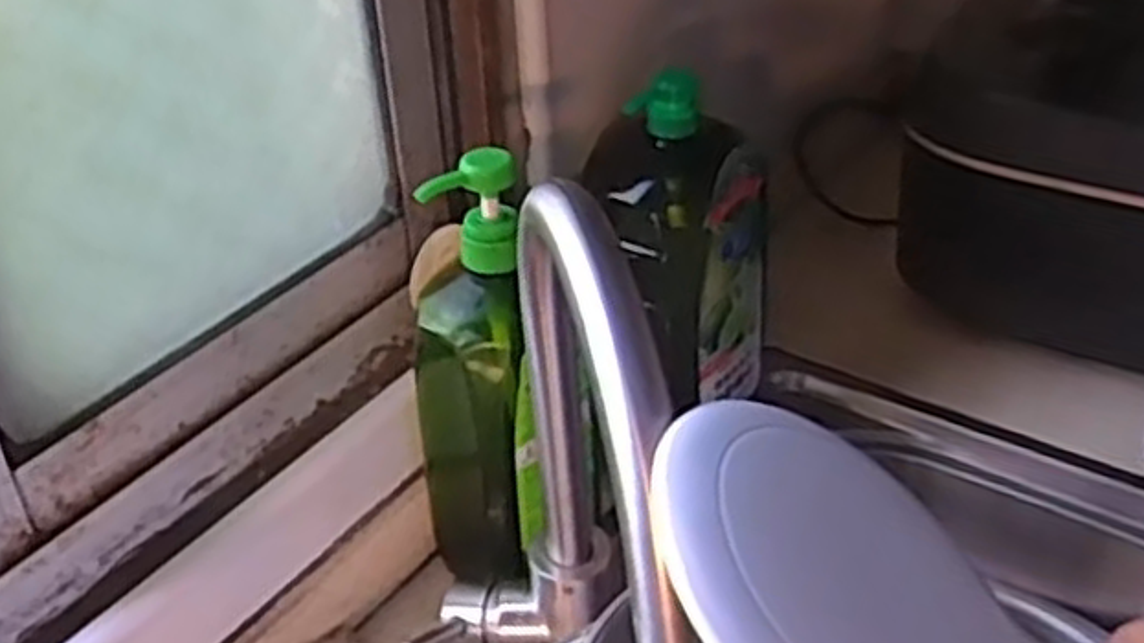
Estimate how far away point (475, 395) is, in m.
0.635
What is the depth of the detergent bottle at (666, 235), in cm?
77.3
